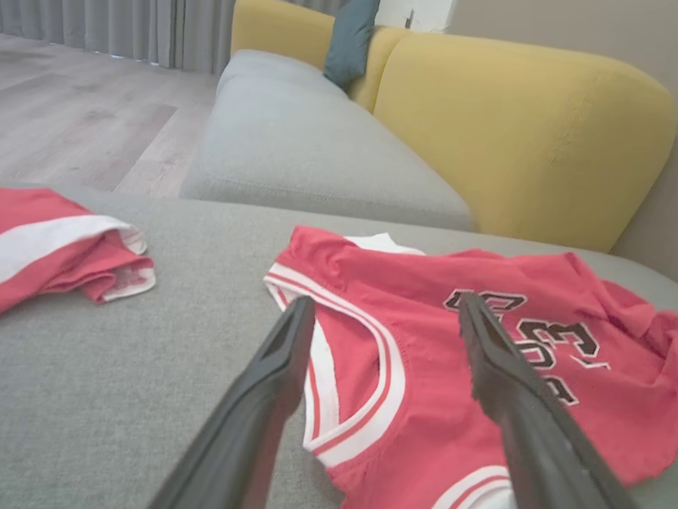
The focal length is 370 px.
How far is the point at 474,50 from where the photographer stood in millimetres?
958

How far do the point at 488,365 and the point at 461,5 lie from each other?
1.969 meters

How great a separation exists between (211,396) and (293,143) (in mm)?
618

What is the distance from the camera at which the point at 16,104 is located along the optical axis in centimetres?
170.0

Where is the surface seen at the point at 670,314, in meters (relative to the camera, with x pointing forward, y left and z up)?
(0.300, -0.306, -0.055)

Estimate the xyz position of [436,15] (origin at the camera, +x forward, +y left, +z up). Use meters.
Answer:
(1.821, -0.481, 1.187)

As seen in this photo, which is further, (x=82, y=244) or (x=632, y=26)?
(x=632, y=26)

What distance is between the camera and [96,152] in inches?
56.45

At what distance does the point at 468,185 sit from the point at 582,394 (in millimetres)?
672

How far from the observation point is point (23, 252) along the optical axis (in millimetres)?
254

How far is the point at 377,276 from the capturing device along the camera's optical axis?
292mm

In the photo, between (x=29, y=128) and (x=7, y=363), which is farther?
(x=29, y=128)

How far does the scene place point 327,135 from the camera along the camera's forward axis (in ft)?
2.793

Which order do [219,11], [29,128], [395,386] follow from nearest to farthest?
[395,386] → [29,128] → [219,11]

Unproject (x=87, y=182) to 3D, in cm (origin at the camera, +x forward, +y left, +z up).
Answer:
(122.5, 77.0, 22.1)

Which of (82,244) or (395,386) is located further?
(82,244)

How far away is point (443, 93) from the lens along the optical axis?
1.028 metres

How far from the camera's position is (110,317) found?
252 millimetres

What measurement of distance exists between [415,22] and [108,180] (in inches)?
69.24

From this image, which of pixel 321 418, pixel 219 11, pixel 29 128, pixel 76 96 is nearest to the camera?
pixel 321 418

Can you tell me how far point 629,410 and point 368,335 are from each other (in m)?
0.206

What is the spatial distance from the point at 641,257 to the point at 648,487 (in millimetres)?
706

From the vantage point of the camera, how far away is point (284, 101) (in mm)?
1096
